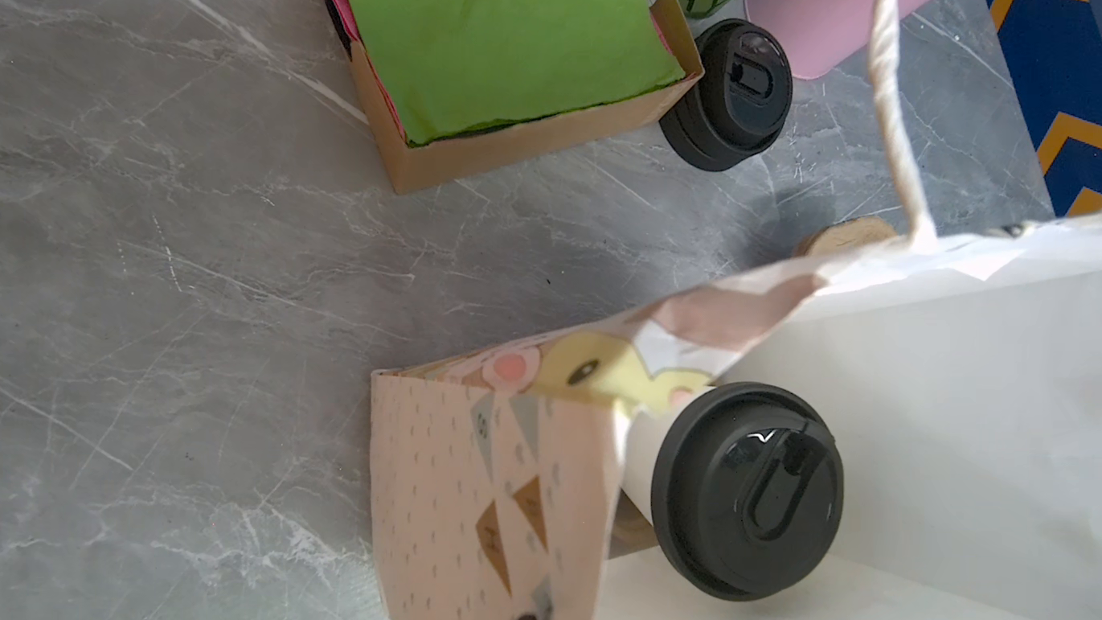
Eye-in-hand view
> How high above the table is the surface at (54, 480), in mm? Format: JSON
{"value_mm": 0}
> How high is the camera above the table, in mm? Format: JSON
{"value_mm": 330}
